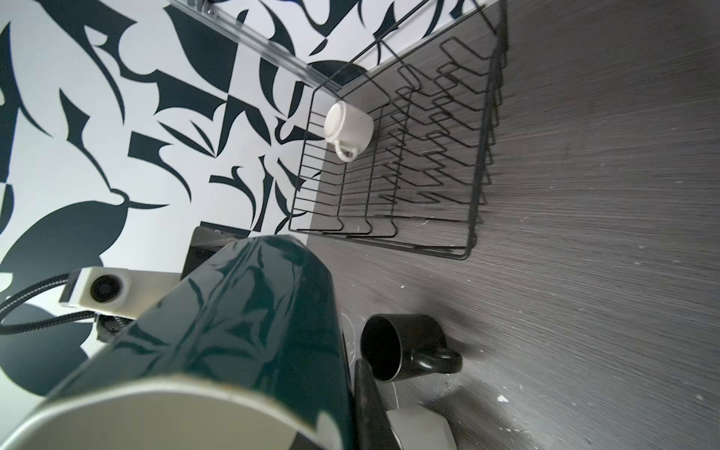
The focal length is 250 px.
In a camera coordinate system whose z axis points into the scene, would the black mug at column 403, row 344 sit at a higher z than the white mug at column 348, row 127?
no

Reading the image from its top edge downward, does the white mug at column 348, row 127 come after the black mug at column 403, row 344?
no

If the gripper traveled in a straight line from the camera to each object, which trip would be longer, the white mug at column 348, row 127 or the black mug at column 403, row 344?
the white mug

